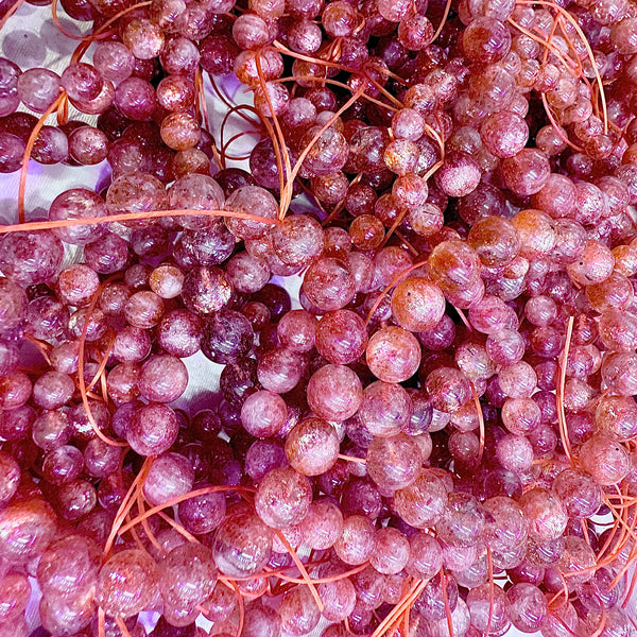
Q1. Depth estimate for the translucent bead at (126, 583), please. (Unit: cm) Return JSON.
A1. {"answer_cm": 15.8}

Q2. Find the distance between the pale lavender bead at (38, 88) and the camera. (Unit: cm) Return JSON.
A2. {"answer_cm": 17.1}

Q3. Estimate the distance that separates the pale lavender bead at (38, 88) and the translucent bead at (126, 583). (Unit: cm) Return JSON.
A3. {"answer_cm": 9.6}

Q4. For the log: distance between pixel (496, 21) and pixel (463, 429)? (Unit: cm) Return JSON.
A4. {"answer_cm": 8.6}

